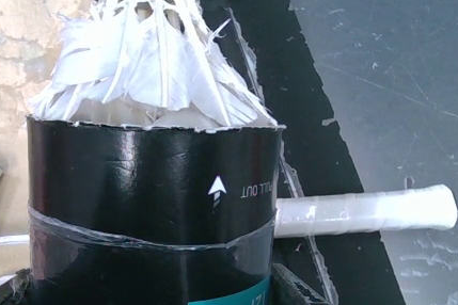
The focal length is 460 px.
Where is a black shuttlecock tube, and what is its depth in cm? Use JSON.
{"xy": [153, 197], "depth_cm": 9.2}
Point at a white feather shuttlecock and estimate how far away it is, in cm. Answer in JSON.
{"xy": [144, 73], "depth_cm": 10.2}
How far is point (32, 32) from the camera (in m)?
0.382
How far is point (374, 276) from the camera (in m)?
0.312
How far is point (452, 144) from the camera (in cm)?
33.9
